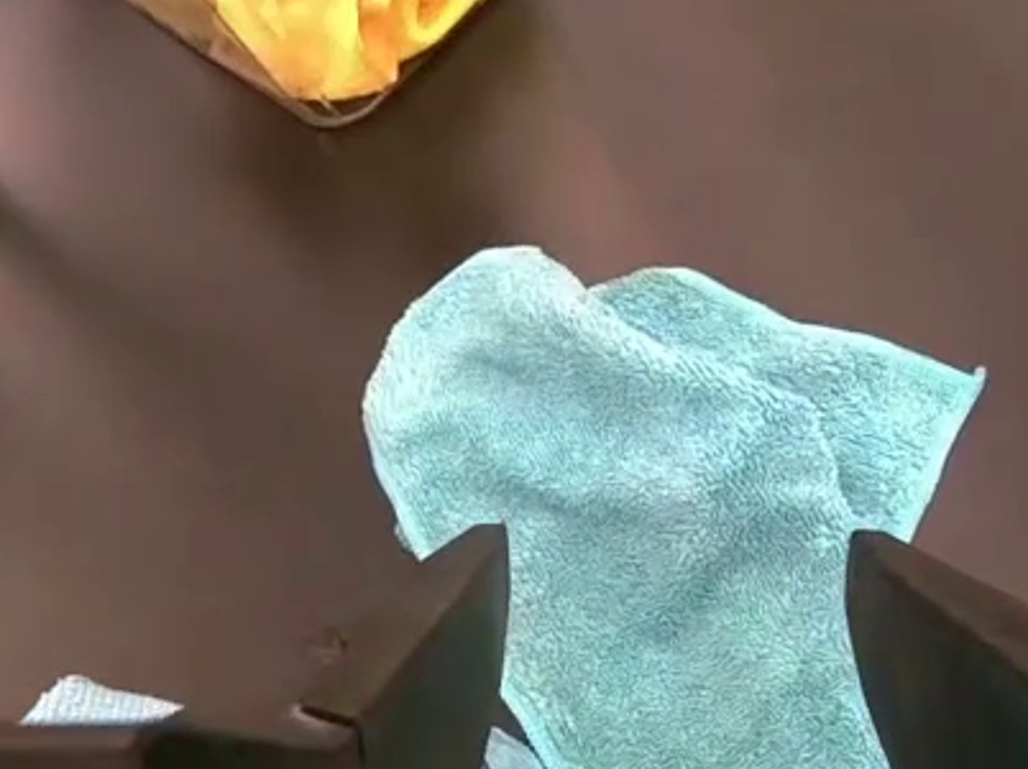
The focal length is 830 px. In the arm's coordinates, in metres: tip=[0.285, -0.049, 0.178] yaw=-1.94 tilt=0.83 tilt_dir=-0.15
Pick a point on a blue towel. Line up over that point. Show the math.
Blue towel: pixel (655, 565)
Spot straight below the gripper: (767, 702)
Offset right in the picture: about -0.033 m
Offset up in the picture: about 0.045 m
Picture right, in the arm's axes = (cos(yaw), sin(yaw)) = (cos(-1.94), sin(-1.94)) = (-0.361, -0.933)
Picture up, in the arm's axes = (-sin(yaw), cos(yaw)) = (0.933, -0.361)
Move = offset right * picture right + offset up * picture up = -0.033 * (-0.361, -0.933) + 0.045 * (0.933, -0.361) = (0.054, 0.015) m
New position = tip + move = (0.285, -0.049) + (0.054, 0.015) = (0.339, -0.034) m
Length of the move = sqrt(0.054^2 + 0.015^2) = 0.056 m
Lined up to begin with (within 0.02 m)? 0.056 >= 0.02, so no
